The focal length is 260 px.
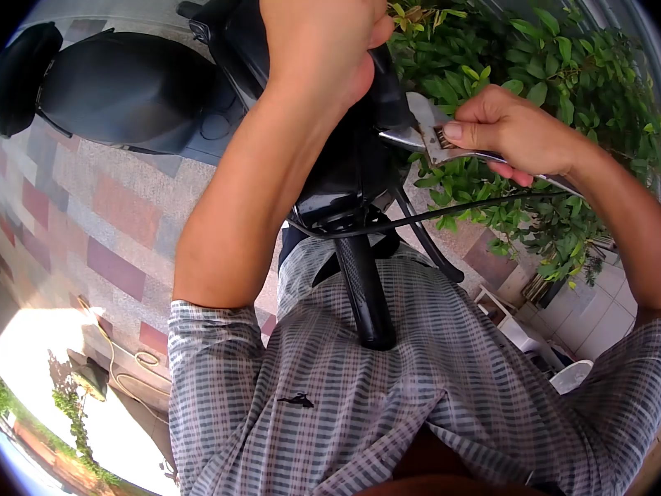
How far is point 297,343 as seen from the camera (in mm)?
219

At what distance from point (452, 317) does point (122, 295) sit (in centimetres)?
217.8

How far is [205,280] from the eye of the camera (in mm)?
195

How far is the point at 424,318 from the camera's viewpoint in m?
0.257

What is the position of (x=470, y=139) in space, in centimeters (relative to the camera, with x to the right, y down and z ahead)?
(11.8, -9.3, 17.8)

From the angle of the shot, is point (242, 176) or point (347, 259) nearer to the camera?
point (242, 176)

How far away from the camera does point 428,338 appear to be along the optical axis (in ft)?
0.741

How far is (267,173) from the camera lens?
0.502 feet

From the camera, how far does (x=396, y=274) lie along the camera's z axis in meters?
0.320

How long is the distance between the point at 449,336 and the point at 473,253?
1.720 meters

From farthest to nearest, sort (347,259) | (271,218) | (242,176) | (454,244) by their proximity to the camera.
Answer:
(454,244)
(347,259)
(271,218)
(242,176)

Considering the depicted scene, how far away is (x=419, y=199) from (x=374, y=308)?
1.319 m

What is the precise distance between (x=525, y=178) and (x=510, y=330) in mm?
1549

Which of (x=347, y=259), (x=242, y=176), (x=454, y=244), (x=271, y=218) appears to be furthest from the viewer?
(x=454, y=244)

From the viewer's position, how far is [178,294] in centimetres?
20.8

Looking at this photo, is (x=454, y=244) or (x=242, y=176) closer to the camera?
(x=242, y=176)

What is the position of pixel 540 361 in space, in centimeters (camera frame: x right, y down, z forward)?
(150.2, 81.4, 121.7)

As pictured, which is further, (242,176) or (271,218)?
(271,218)

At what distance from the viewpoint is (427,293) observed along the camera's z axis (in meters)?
0.290

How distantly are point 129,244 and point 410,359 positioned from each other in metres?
1.825

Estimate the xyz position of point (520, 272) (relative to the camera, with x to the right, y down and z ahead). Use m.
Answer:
(1.681, 0.208, 1.791)

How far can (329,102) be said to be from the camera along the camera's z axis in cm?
12.7

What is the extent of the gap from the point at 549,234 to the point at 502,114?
0.905 metres
